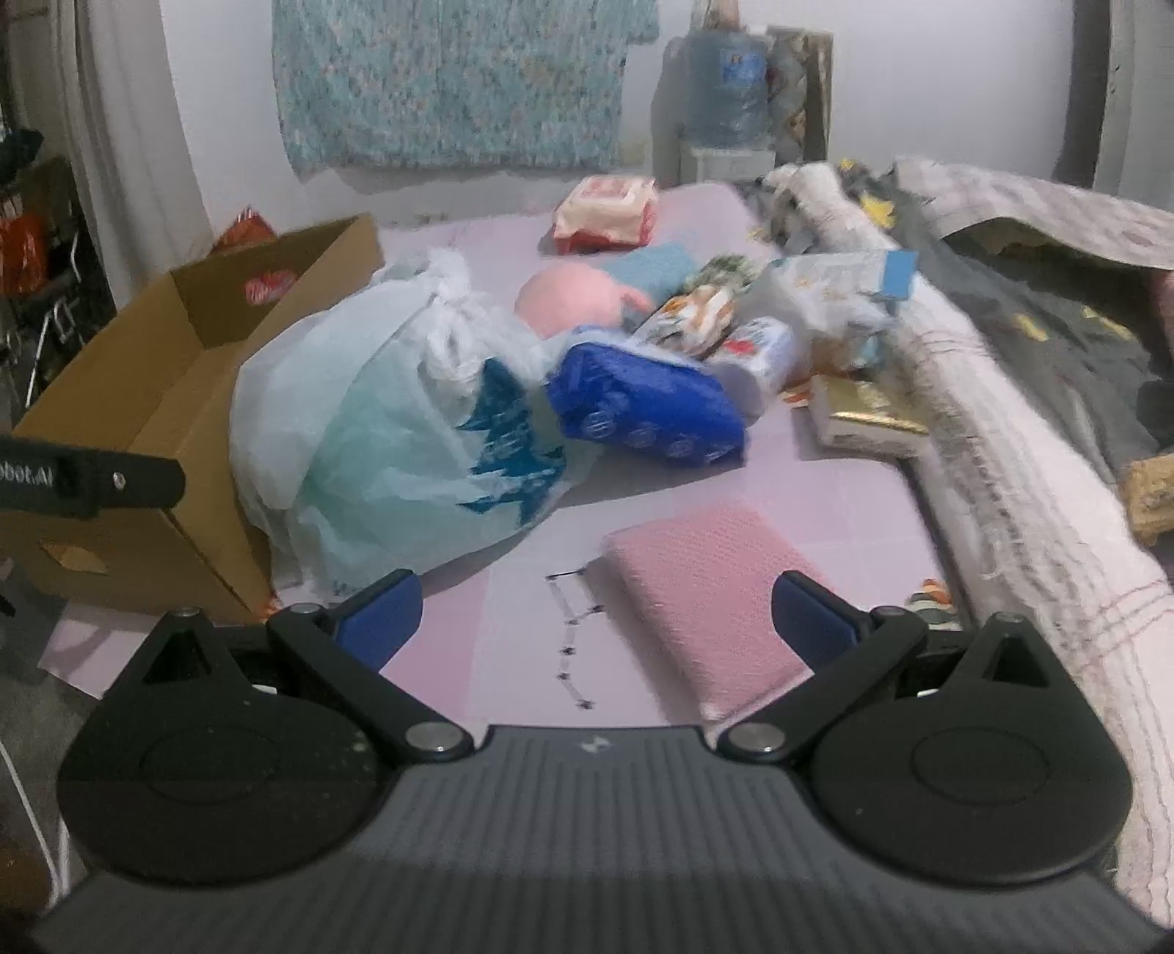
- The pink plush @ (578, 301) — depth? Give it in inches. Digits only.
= 16.0
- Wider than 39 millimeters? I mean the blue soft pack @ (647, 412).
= Yes.
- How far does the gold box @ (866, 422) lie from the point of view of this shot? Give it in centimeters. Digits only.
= 33.0
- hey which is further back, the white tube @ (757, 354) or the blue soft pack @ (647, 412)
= white tube
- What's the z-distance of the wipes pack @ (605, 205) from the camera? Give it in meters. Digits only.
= 0.636
